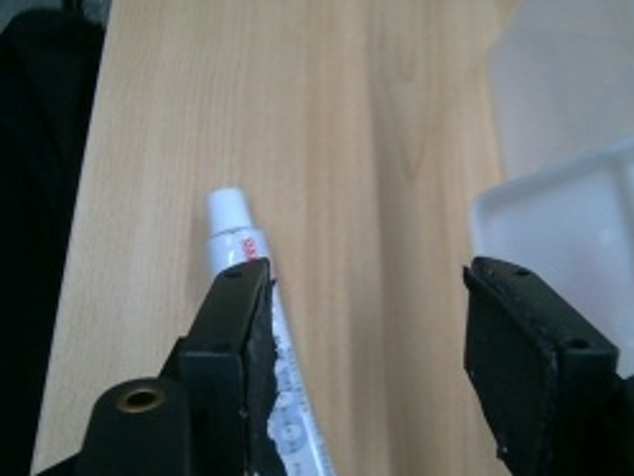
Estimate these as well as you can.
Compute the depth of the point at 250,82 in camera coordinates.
229 mm, roughly.

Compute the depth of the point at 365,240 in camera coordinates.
206 mm, roughly.

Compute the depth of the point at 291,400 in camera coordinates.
163 mm, roughly.

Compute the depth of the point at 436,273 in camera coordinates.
204 mm, roughly.

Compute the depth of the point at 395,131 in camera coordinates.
228 mm, roughly.

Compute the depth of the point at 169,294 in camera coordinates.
188 mm, roughly.

